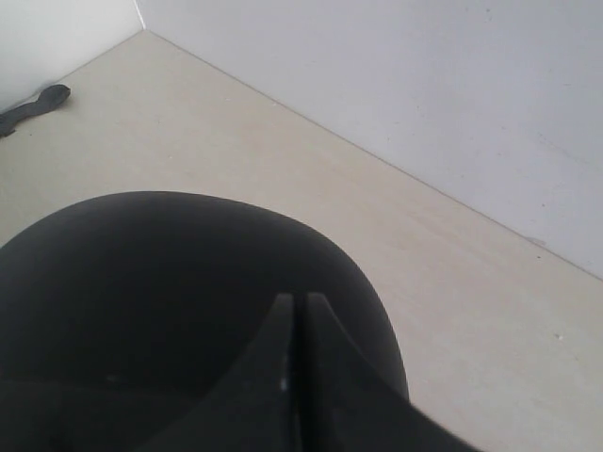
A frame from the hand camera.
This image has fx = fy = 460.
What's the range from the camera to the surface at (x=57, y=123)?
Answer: 0.753 meters
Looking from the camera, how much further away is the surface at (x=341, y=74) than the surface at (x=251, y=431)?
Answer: 0.531 meters
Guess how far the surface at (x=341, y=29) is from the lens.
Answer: 0.543 meters
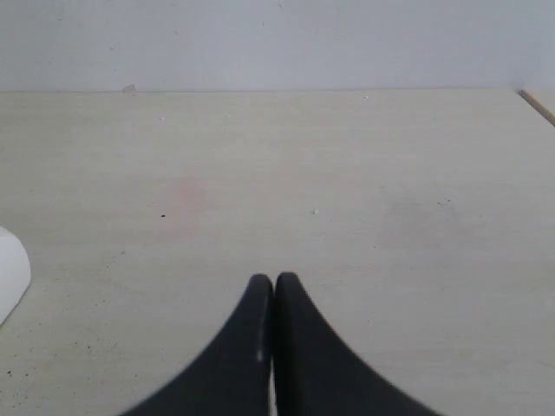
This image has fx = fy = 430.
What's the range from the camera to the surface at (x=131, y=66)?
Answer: 0.627 meters
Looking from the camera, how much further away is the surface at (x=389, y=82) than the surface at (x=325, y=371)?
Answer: 0.576 meters
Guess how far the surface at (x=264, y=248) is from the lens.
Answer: 0.377 meters
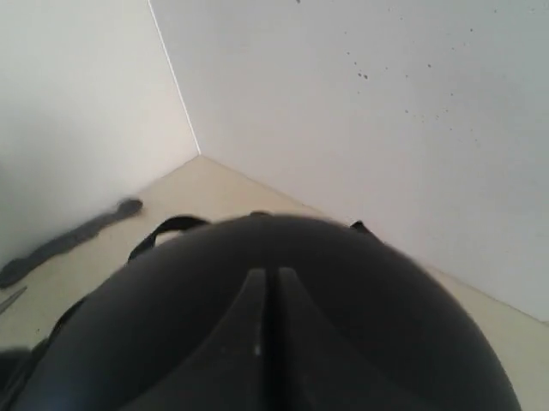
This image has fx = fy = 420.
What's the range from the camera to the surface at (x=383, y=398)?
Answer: 0.061 meters
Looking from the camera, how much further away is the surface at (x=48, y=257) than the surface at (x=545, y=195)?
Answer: 0.374 meters
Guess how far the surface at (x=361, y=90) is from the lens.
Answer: 0.562 meters
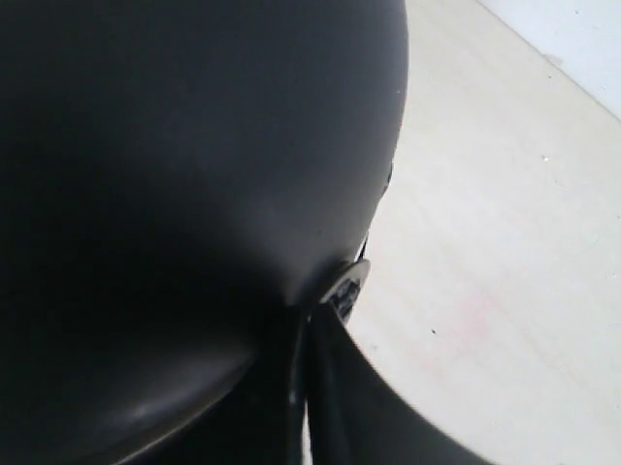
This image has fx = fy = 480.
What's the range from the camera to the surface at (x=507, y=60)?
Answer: 0.510 meters
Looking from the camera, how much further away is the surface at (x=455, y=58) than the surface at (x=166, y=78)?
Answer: 0.424 meters
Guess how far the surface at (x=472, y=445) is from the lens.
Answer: 0.399 meters
